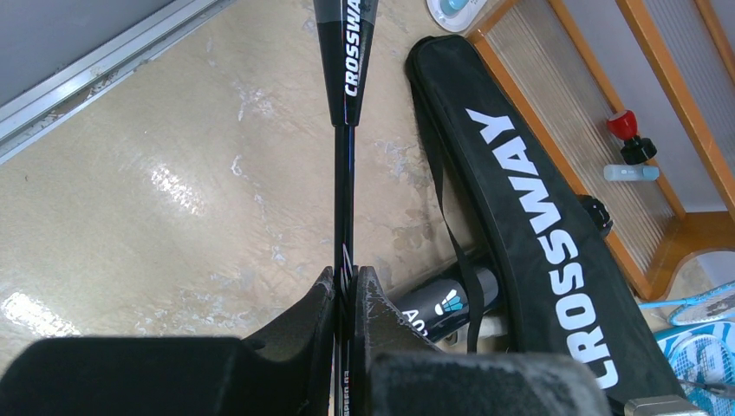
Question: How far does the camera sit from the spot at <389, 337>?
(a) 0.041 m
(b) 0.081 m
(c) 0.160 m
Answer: b

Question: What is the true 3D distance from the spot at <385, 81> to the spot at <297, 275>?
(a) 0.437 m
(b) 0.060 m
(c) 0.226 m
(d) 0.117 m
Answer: c

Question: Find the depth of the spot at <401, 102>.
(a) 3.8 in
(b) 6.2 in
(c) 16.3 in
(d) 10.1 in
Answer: c

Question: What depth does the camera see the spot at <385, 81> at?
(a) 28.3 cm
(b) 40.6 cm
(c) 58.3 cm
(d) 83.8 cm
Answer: b

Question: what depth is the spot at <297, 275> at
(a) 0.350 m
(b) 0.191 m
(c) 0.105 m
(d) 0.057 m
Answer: a

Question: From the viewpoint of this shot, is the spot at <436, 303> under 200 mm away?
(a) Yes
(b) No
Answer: b

